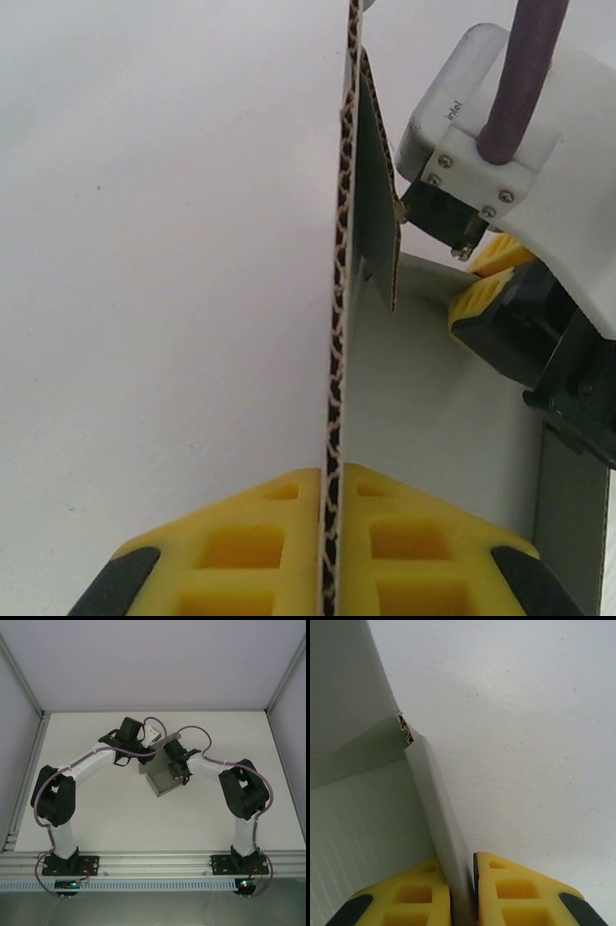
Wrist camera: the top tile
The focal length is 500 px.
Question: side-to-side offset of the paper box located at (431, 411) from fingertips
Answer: right 5.5 centimetres

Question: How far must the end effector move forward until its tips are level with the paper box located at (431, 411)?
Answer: 12.1 centimetres

